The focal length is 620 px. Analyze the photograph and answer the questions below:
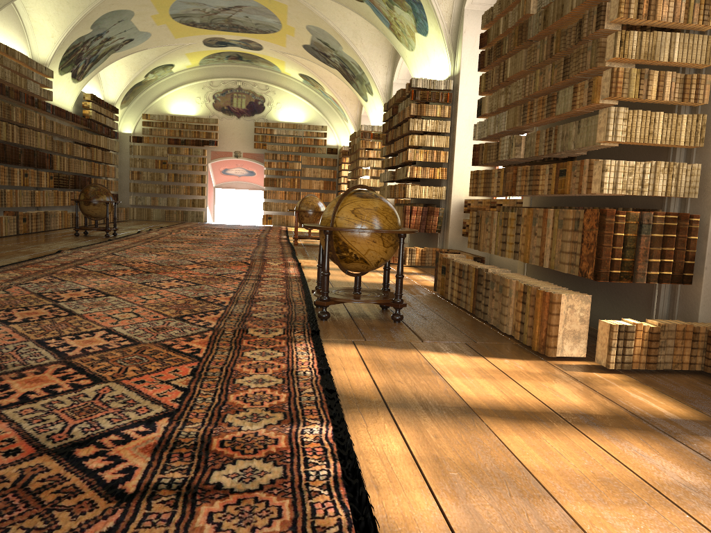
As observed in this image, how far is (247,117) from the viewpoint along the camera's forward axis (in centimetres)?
2931

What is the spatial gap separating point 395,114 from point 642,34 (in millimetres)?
10087

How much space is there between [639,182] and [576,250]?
77 centimetres

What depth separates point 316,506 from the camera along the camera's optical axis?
245cm

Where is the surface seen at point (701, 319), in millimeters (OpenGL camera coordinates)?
(2942, -347, -5232)

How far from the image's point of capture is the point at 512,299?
596 centimetres

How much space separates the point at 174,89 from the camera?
28.7 meters

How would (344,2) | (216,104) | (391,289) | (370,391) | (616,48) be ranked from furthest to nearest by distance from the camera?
(216,104)
(344,2)
(391,289)
(616,48)
(370,391)

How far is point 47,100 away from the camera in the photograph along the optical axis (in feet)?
62.1

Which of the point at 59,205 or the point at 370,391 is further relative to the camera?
the point at 59,205

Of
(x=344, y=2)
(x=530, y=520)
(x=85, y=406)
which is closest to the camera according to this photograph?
(x=530, y=520)

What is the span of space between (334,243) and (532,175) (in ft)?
7.17

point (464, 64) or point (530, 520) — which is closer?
point (530, 520)

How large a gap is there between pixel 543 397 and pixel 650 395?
0.81 m

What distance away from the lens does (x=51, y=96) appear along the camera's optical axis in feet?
61.8

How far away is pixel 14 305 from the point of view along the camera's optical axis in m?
6.33

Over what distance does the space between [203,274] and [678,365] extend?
683 cm

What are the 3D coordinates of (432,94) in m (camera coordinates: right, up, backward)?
(1.56, 3.74, -12.52)

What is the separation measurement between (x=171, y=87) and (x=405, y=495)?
2924 cm

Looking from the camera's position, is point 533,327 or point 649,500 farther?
point 533,327

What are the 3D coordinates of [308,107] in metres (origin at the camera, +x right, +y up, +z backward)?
(-2.25, 8.22, -29.61)

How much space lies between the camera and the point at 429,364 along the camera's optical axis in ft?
15.9

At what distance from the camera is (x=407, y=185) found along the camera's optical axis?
12.7 meters
